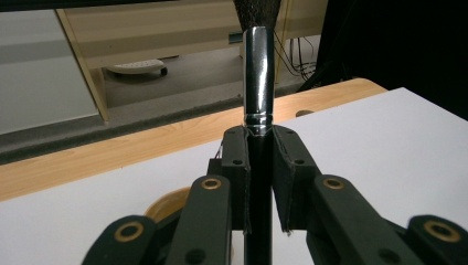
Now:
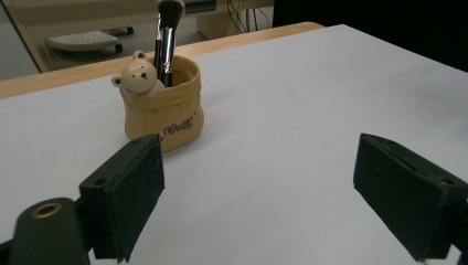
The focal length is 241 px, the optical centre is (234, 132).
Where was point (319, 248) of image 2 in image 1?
out of view
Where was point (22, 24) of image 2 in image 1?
[82, 57]
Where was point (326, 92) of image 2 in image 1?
[383, 204]
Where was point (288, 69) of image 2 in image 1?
[337, 161]
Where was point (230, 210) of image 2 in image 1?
out of view
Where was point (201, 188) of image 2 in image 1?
out of view
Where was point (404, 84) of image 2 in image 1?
out of view
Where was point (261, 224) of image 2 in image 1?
out of view
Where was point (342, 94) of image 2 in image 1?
[405, 210]
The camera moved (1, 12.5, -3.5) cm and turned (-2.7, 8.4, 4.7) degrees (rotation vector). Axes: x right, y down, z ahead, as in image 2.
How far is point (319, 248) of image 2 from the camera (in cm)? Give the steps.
In image 1: out of view, so can't triangulate
Depth ≈ 19.1 cm
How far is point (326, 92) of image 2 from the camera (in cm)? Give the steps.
In image 1: (383, 204)
Lens distortion: small
Without the rotation = (383, 204) rotated by (2.7, -8.4, -4.7) degrees = (341, 177)
Shift in y = 177 - 92 = 85 px
Pixels from centre = 177 - 132 = 45 px
Depth = (focal length * move down - pixels from centre * move ahead) / shift = (241 * 12.5 - 45 * (-3.5)) / 85 = (3012.5 - (-157.5)) / 85 = 3170 / 85 = 37.3 cm
